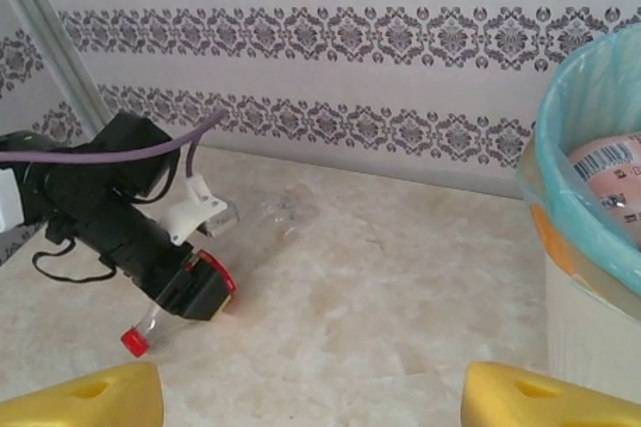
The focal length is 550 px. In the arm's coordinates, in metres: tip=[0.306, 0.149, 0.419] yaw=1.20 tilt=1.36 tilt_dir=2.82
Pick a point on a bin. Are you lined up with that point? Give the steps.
Bin: at (603, 331)
Going straight down, the gripper lands: below the image
Offset right in the image ~ 0.112 m
Offset up in the image ~ 0.119 m
Image right, in the arm's axes = (cos(yaw), sin(yaw)) = (cos(1.20), sin(1.20)) = (0.362, 0.932)
Image up, in the arm's axes = (-sin(yaw), cos(yaw)) = (-0.932, 0.362)
Move = offset right * image right + offset up * image up = 0.112 * (0.362, 0.932) + 0.119 * (-0.932, 0.362) = (-0.070, 0.147) m
Goal = tip + move = (0.306, 0.149) + (-0.070, 0.147) = (0.236, 0.296) m
Distance to move = sqrt((-0.070)**2 + 0.147**2) = 0.163 m
Lined up (within 0.02 m)? 0.163 >= 0.02, so no
